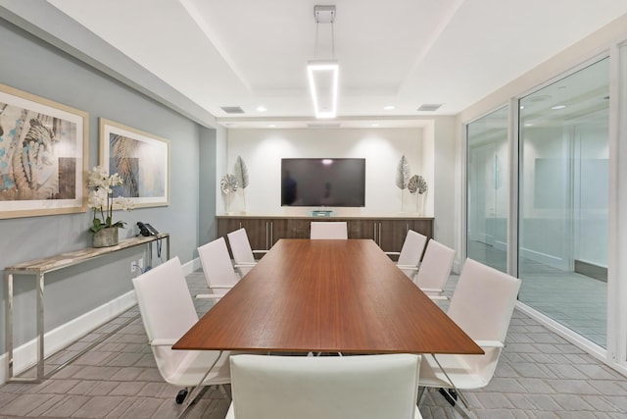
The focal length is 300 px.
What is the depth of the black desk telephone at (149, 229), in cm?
342.6
